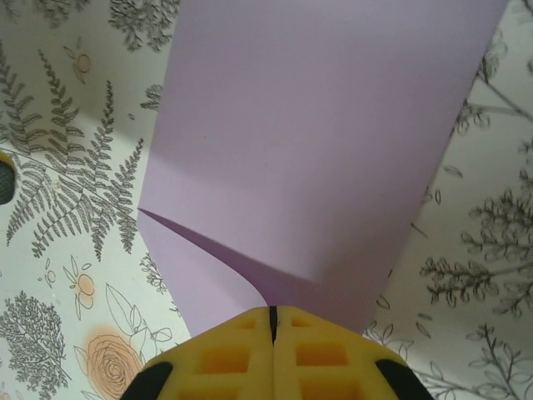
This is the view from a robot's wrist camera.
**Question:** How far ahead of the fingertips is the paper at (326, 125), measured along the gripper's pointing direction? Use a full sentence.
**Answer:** The approach-axis offset between the TCP and the paper at (326, 125) is 1.3 inches.

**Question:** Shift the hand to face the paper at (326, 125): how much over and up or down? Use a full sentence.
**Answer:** The alignment correction needed for the paper at (326, 125) in the gripper's own frame is 0.7 inches to the right and 2.0 inches up.

